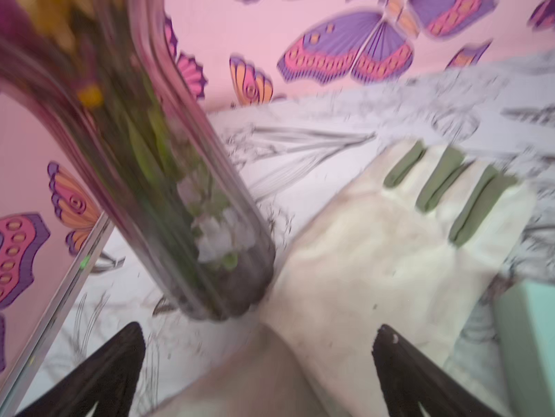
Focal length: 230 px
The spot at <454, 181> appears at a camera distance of 22.7 cm.
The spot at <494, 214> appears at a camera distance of 20.4 cm.
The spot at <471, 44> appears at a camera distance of 34.1 cm.
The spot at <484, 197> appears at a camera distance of 21.1 cm.
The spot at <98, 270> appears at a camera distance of 24.8 cm.
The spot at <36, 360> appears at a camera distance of 20.4 cm.
